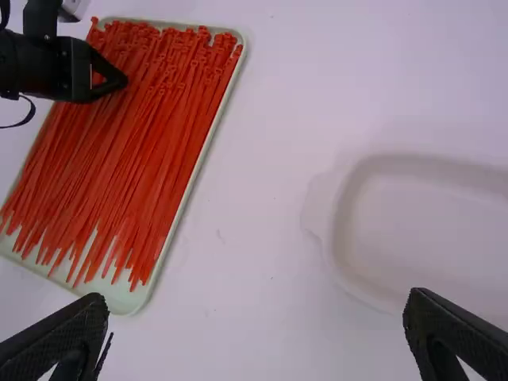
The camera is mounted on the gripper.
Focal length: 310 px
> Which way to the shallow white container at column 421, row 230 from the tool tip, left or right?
right
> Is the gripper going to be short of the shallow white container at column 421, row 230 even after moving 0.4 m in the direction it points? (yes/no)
no
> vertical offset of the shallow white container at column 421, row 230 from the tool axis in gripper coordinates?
down by 0.085 m
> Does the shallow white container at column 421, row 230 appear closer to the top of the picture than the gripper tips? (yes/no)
yes
